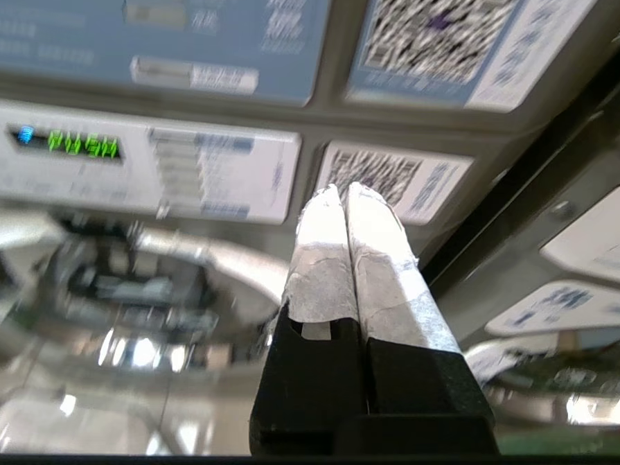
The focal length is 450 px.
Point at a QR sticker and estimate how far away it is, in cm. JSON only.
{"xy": [445, 6], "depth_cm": 20.2}
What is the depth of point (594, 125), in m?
0.299
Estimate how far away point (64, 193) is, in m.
0.329
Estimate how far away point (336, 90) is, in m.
0.241
